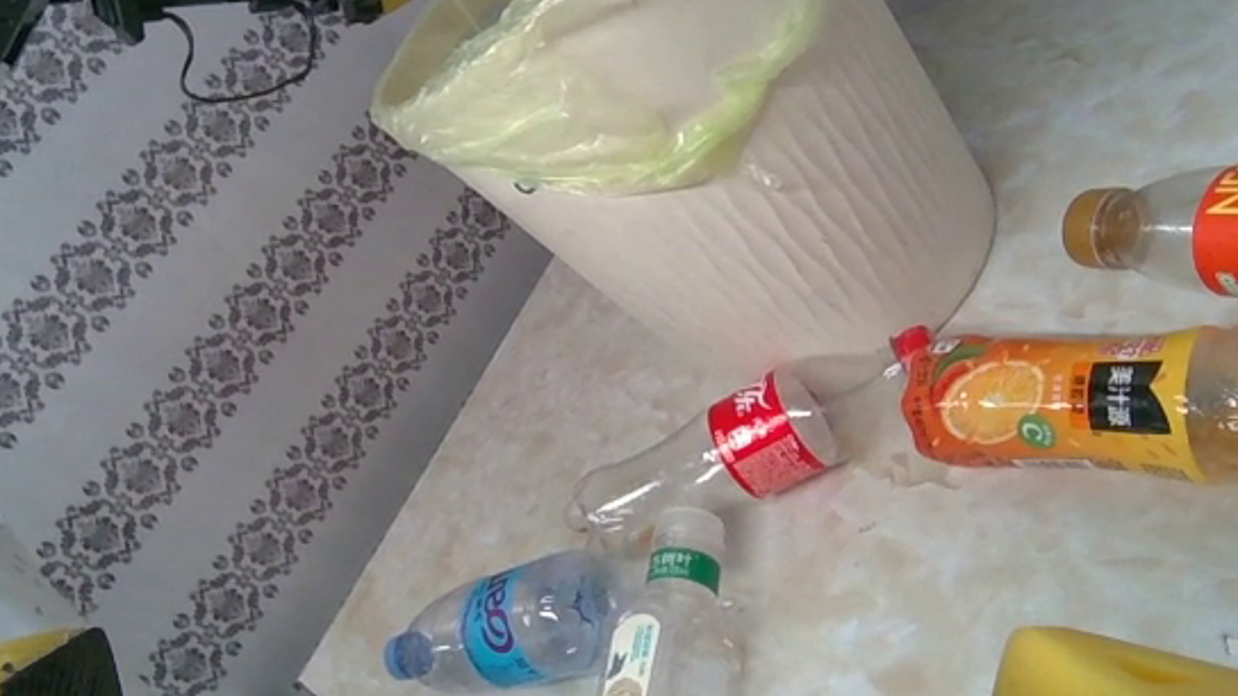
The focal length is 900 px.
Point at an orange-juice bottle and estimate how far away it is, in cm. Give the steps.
Position in the image: (1200, 233)
Edge pixels: (1170, 178), (1170, 283)
Apparent size = 283 - 178 = 105 px
Real size ≈ 4.7 cm
Distance = focal length · real size / apparent size = 900 · 4.7 / 105 = 40.3 cm
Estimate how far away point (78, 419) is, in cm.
75.5
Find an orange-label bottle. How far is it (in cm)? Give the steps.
Position in the image: (988, 403)
Edge pixels: (904, 414), (1184, 406)
Apparent size = √((1184 - 904)² + (414 - 406)²) = 280 px
Real size ≈ 11.5 cm
Distance = focal length · real size / apparent size = 900 · 11.5 / 280 = 37.0 cm
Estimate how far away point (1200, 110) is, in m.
0.481
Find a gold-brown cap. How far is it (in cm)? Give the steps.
Position in the image: (1084, 239)
Edge pixels: (1091, 267), (1093, 190)
Apparent size = √((1093 - 1091)² + (267 - 190)²) = 77 px
Real size ≈ 3.9 cm
Distance = focal length · real size / apparent size = 900 · 3.9 / 77 = 45.6 cm
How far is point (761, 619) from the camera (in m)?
0.480
